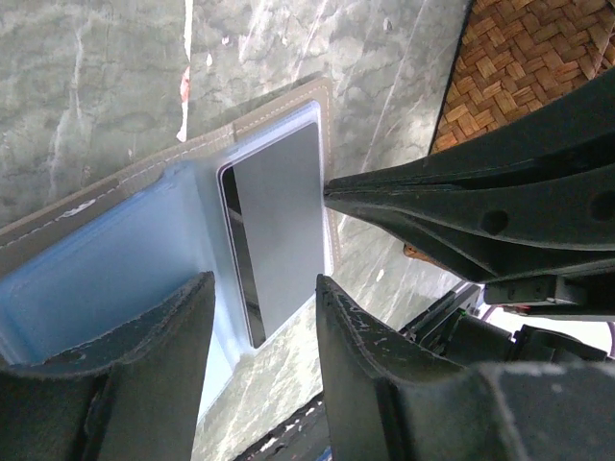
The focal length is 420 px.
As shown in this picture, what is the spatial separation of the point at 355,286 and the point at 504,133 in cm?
14.9

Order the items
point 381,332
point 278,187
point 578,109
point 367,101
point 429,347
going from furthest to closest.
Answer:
point 429,347 → point 367,101 → point 278,187 → point 578,109 → point 381,332

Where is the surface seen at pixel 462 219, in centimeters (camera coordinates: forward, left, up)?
(14.4, -5.2, 0.4)

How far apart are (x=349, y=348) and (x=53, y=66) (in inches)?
3.73

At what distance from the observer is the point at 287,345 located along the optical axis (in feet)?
0.739

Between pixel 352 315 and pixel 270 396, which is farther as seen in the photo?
pixel 270 396

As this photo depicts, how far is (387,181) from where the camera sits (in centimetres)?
16.8

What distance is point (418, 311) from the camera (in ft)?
1.313

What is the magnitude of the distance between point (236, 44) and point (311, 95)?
0.046m

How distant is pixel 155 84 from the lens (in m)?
0.118

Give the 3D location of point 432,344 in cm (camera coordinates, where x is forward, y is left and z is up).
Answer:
(43.9, -13.0, -11.9)

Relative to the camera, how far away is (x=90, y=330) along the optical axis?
10.8cm

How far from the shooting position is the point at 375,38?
0.200 m

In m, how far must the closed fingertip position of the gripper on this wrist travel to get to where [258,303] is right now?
0.026

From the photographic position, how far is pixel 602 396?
0.034m

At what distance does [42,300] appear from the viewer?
9.5 cm

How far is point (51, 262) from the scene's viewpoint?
9.6 cm

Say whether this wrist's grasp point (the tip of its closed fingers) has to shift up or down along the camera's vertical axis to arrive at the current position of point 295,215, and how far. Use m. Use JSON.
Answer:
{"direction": "up", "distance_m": 0.025}

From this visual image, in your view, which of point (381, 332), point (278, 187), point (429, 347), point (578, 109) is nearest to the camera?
point (381, 332)

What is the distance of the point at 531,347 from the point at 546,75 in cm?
27.5

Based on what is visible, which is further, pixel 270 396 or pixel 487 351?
pixel 487 351

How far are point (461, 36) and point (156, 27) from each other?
0.758ft

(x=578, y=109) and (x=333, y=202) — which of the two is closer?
(x=578, y=109)

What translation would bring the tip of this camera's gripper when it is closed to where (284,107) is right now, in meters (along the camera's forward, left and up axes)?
(0.016, -0.006, 0.067)

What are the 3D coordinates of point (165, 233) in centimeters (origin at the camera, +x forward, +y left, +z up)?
(12.4, 4.3, -0.1)

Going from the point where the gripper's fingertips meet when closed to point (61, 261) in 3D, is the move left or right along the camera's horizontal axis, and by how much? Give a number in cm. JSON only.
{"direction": "left", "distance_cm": 4.5}

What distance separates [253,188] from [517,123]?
0.296 feet
